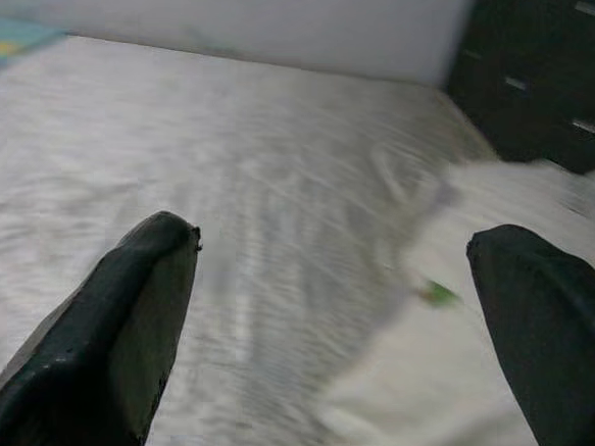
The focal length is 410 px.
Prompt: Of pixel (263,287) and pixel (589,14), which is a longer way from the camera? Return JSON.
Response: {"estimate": "pixel (589,14)"}

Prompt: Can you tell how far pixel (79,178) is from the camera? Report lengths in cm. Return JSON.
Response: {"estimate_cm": 68.7}

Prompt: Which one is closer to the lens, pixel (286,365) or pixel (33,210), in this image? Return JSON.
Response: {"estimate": "pixel (286,365)"}

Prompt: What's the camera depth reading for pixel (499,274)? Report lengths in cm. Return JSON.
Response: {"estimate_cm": 9.0}

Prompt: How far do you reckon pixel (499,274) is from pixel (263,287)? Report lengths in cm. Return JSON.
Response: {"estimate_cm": 47.8}

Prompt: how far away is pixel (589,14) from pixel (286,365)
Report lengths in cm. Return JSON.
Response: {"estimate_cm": 83.9}

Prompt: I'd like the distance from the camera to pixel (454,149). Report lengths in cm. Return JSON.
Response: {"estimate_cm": 99.3}

